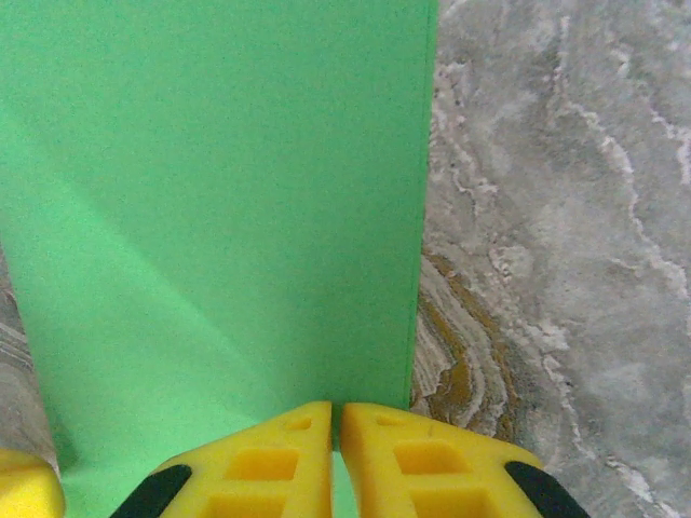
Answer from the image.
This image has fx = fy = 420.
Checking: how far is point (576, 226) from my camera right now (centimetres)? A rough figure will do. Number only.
7
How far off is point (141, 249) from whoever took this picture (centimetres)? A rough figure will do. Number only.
9
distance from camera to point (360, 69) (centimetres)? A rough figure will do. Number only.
7
